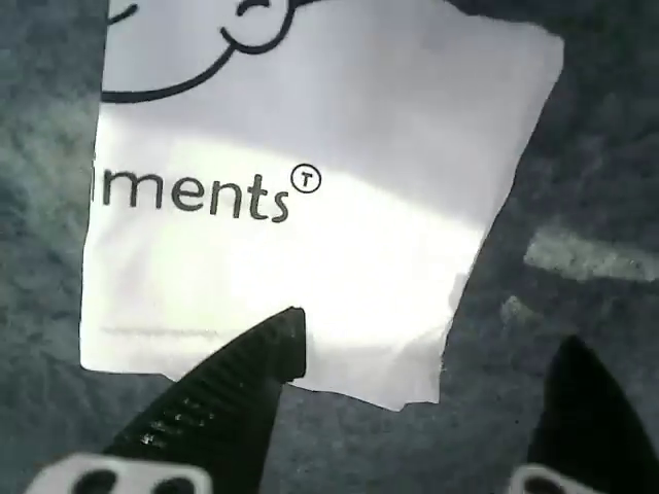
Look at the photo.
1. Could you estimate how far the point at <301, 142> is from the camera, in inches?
6.7 in from the camera.
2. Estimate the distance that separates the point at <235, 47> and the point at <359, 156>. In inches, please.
Roughly 2.3 in in a straight line.
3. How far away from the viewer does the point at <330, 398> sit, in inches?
Its depth is about 9.4 in.
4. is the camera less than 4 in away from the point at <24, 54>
No
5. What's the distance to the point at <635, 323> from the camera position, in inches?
I'd estimate 8.5 in.
